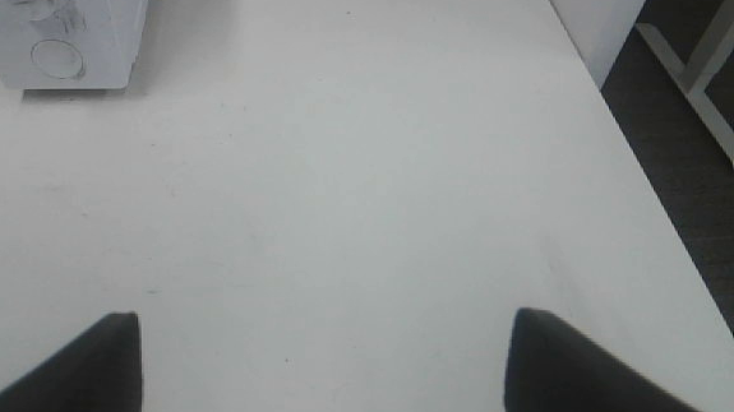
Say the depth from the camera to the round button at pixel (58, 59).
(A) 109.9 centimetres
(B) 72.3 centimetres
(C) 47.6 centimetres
(C) 47.6 centimetres
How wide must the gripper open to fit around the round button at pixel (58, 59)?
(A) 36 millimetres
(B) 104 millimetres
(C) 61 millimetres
(A) 36 millimetres
